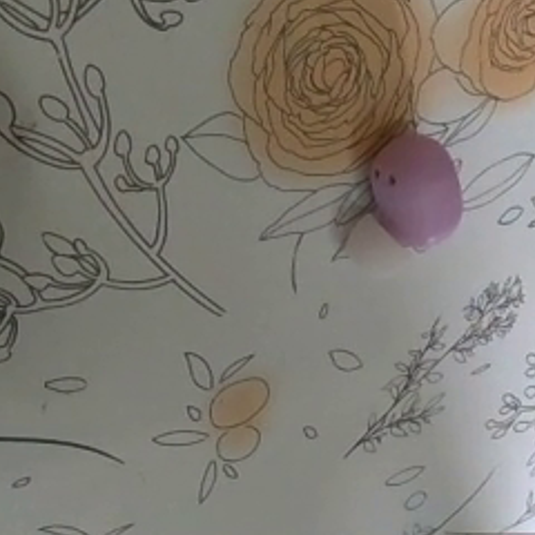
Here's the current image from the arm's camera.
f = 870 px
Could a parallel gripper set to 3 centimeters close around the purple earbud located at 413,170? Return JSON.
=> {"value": true}
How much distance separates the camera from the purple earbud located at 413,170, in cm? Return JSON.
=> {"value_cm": 15.2}
